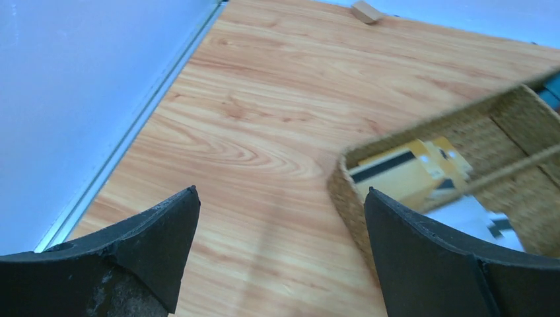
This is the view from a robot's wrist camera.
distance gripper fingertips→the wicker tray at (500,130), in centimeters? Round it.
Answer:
36
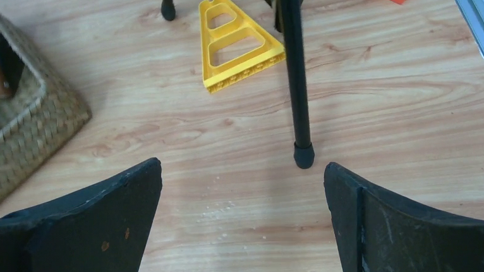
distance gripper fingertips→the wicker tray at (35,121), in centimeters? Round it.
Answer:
25
